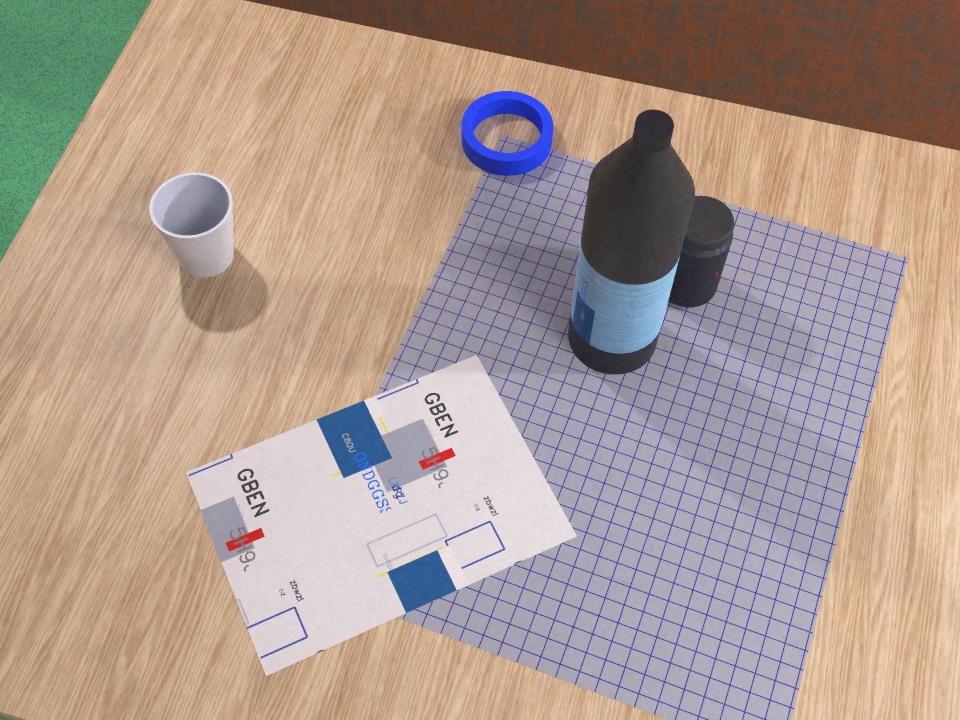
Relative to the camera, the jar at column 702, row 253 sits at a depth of 1.16 m.
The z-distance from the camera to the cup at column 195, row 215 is 1.26 m.
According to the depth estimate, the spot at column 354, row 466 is 1.15 m from the camera.
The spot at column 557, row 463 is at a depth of 1.15 m.
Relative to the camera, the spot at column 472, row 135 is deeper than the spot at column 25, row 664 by 0.27 m.
